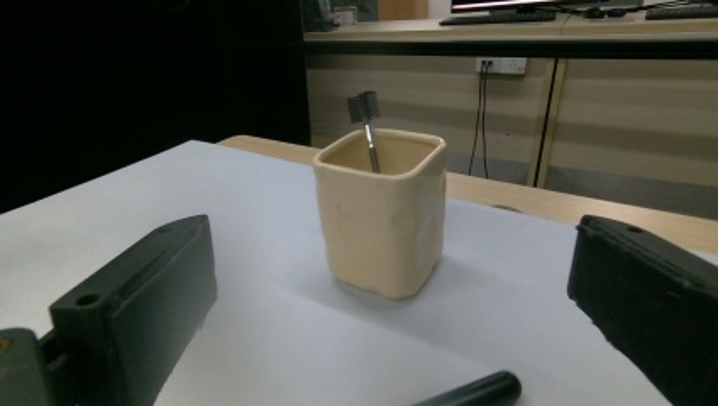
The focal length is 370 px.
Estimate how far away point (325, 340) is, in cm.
25.8
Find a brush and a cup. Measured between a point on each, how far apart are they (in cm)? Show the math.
Brush: pixel (363, 104), depth ≈ 30.0 cm
Cup: pixel (381, 208), depth ≈ 23.9 cm
Difference in the image plane ≈ 8.5 cm
Depth difference = 30.0 - 23.9 = 6.1 cm
Distance = sqrt(difference in the image plane^2 + depth difference^2) = sqrt(8.5^2 + 6.1^2) = 10.5 cm
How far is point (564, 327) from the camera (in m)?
0.251
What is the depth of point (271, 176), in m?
0.503
